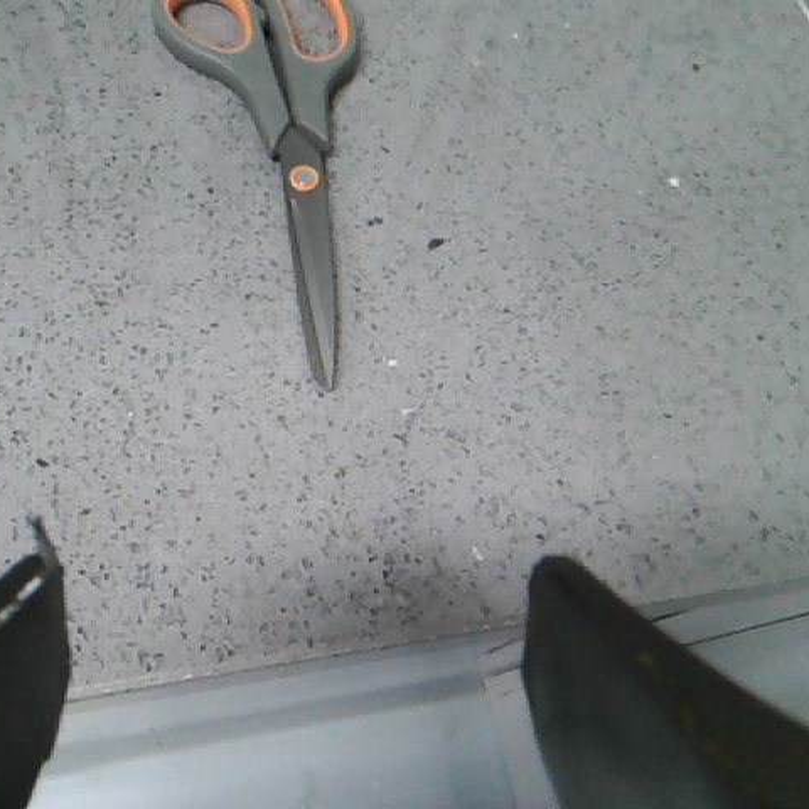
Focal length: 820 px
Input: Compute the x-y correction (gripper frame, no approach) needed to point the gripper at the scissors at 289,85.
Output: left by 0.4 cm / up by 6.8 cm
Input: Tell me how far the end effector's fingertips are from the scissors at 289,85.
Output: 24.6 cm
